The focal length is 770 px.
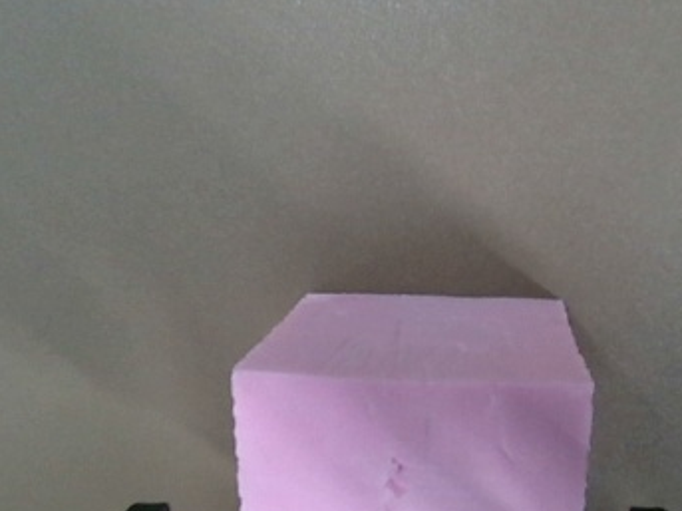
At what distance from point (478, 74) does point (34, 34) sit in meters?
0.11

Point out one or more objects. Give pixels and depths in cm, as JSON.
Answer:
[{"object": "pink block", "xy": [412, 490], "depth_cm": 13.4}]

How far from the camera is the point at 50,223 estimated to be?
0.672 feet

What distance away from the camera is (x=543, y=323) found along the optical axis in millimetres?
165

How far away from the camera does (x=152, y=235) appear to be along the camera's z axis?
200 millimetres

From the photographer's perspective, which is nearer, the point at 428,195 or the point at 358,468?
the point at 358,468

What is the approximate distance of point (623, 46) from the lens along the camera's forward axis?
17.1 centimetres

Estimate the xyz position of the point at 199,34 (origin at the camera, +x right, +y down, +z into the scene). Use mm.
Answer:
(-33, -52, 189)

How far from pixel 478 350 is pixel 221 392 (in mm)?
83

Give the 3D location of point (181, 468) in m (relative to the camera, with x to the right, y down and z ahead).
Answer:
(-0.042, 0.057, 0.211)

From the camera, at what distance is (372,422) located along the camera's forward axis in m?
0.13

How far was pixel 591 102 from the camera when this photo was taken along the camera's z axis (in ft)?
0.57

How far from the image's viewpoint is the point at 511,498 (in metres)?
0.13

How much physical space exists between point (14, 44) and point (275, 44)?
64 mm

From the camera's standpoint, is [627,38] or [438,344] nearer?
[438,344]

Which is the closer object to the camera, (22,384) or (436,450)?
(436,450)

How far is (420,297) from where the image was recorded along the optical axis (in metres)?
0.19

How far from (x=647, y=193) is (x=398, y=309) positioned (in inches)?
2.57
